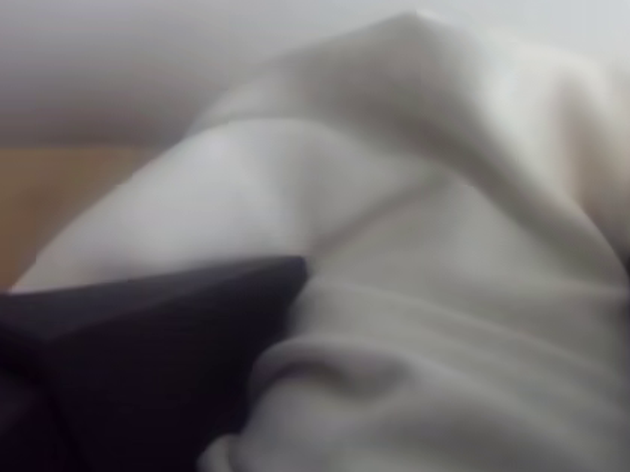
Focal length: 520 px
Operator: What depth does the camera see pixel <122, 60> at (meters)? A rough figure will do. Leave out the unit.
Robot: 0.41
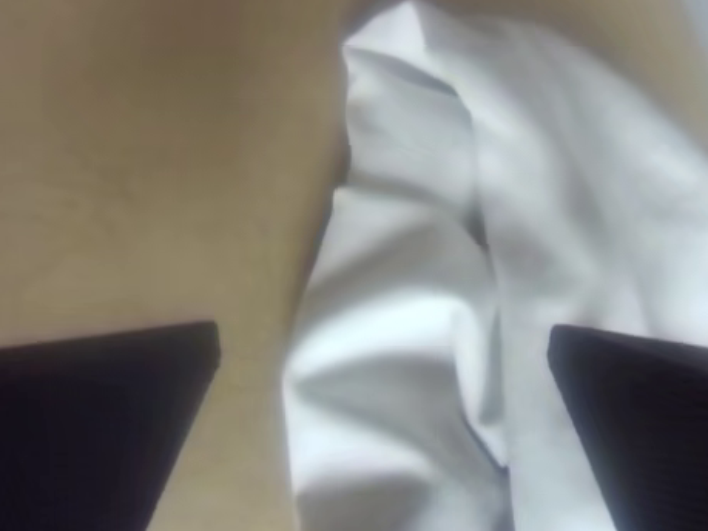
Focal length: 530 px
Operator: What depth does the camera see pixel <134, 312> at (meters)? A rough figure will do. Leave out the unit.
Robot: 0.14
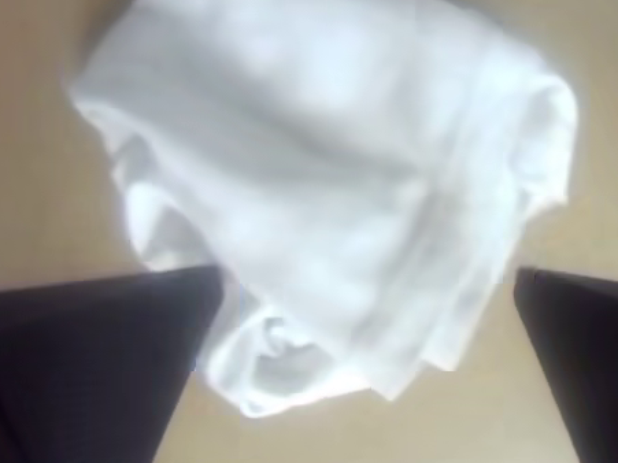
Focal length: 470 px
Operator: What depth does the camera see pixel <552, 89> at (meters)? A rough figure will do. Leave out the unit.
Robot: 0.19
